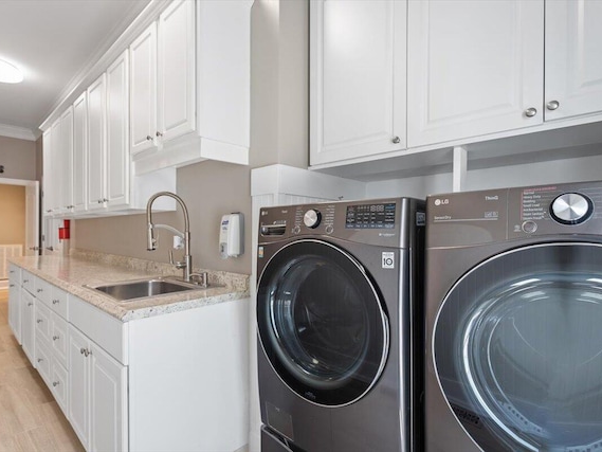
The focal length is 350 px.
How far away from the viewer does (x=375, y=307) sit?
1.01 m

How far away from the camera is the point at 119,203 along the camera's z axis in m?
2.44

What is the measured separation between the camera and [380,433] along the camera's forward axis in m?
1.01

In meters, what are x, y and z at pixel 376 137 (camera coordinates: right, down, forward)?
(0.32, -0.38, 1.47)

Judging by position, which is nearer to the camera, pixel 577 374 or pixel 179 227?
pixel 577 374

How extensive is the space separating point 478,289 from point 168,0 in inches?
78.6

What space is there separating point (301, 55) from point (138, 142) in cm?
115

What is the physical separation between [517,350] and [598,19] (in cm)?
94

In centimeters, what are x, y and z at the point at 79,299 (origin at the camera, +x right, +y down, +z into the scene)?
(-111, 36, 170)

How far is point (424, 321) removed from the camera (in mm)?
938

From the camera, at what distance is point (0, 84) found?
11.9 ft

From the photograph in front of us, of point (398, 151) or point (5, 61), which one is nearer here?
point (398, 151)

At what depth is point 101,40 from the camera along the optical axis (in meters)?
2.76

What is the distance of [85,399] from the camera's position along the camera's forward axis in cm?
164

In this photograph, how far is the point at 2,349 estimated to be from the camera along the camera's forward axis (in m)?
3.25

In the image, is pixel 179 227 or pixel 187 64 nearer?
pixel 187 64

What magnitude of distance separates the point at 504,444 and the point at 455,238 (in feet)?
1.58

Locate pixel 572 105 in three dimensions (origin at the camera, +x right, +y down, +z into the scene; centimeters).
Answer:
(80, -35, 103)

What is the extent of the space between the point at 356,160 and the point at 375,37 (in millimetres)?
509

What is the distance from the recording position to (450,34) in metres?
1.26

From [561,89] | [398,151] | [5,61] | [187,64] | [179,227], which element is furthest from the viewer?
[5,61]

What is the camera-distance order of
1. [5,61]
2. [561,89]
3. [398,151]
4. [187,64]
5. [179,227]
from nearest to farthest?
1. [561,89]
2. [398,151]
3. [187,64]
4. [179,227]
5. [5,61]

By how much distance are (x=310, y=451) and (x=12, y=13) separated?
3.31m
